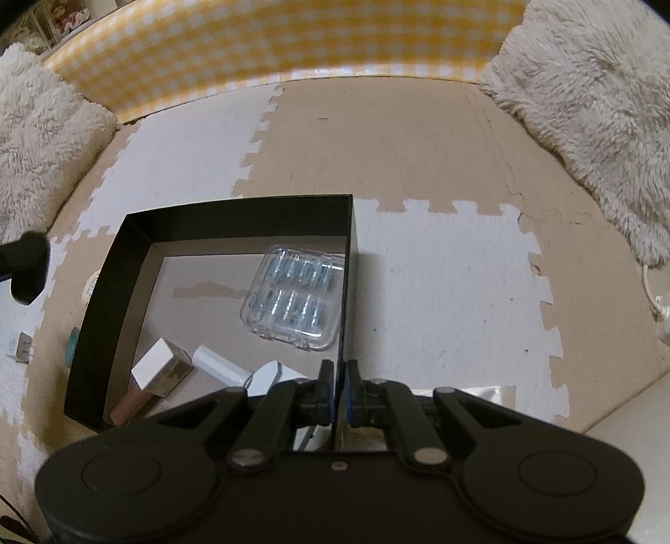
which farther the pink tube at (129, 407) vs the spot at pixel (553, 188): The spot at pixel (553, 188).
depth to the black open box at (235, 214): 21.8cm.
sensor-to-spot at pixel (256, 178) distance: 31.1cm.
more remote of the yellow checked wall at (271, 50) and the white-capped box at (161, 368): The yellow checked wall.
